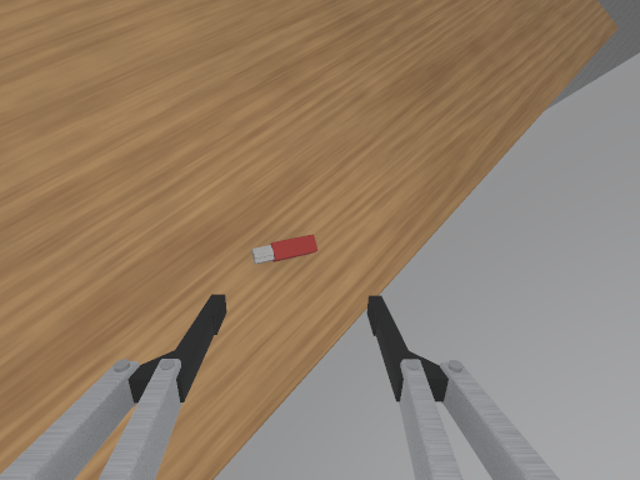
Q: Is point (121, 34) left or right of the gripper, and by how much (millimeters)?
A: Left 145 mm.
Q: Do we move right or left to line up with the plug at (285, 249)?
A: Left.
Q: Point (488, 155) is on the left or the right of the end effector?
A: Right.
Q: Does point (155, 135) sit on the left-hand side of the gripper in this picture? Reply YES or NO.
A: YES.
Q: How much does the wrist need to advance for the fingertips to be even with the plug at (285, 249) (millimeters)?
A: 95 mm.
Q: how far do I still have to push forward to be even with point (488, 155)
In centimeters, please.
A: 23.6 cm.
